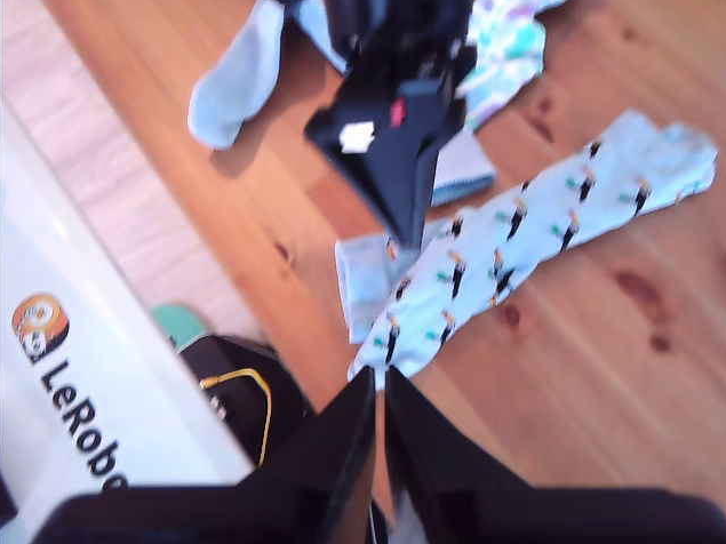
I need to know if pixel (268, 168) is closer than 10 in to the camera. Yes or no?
No
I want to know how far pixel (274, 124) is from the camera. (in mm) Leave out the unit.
442
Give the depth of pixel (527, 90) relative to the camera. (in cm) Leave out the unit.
44.2
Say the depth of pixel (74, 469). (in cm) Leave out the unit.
32.7
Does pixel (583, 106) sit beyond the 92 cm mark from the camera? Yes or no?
No
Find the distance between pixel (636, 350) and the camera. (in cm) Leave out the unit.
35.8
